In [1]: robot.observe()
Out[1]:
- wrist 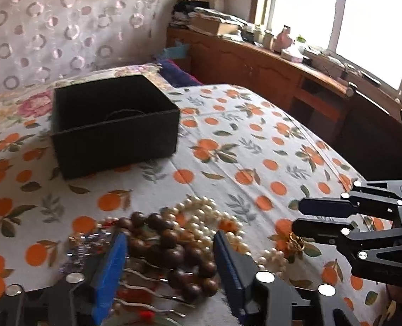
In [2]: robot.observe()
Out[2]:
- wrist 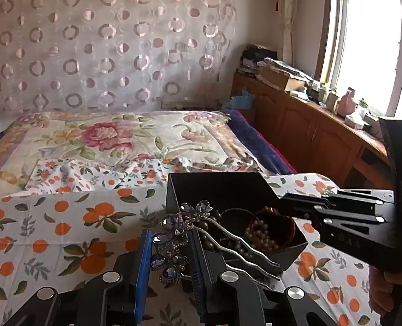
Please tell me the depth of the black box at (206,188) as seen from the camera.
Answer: 0.28 metres
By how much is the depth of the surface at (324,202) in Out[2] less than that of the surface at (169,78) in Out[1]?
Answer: 1.03 metres
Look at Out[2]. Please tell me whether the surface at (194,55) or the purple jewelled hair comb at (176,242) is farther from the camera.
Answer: The surface at (194,55)
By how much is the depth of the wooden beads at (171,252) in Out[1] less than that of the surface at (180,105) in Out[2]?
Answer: 1.99 metres
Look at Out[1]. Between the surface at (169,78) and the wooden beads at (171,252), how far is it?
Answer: 1.24 metres
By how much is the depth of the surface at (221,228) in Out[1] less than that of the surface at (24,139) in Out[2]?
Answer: 0.61 metres
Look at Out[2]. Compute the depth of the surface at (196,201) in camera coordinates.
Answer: 0.28 metres
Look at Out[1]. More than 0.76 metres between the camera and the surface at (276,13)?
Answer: Yes
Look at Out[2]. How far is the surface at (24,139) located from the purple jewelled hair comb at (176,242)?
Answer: 1.08 metres
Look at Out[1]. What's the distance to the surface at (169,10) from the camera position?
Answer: 1.82 metres
